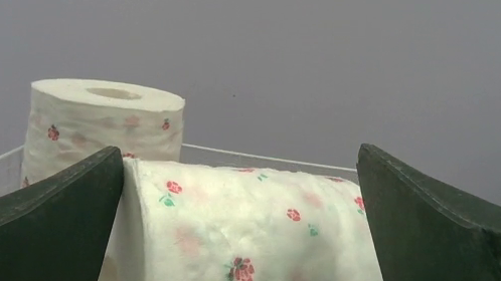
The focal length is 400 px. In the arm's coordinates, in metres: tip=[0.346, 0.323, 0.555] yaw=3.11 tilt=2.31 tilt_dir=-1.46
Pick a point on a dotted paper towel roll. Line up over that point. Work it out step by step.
Dotted paper towel roll: pixel (79, 117)
Where the gripper would land: (235, 183)
Gap right in the image ~ -0.100 m
Gap up in the image ~ 0.091 m
Image right, in the arm's axes = (cos(yaw), sin(yaw)) = (cos(3.11), sin(3.11)) = (-1.000, 0.032)
Image up, in the arm's axes = (-sin(yaw), cos(yaw)) = (-0.032, -1.000)
Move = gap right * image right + gap up * image up = -0.100 * (-1.000, 0.032) + 0.091 * (-0.032, -1.000) = (0.097, -0.094) m
Goal = tip + move = (0.346, 0.323) + (0.097, -0.094) = (0.443, 0.229) m
Length of the move = sqrt(0.097**2 + (-0.094)**2) = 0.135 m
Already lined up (within 0.02 m)? 0.135 >= 0.02, so no
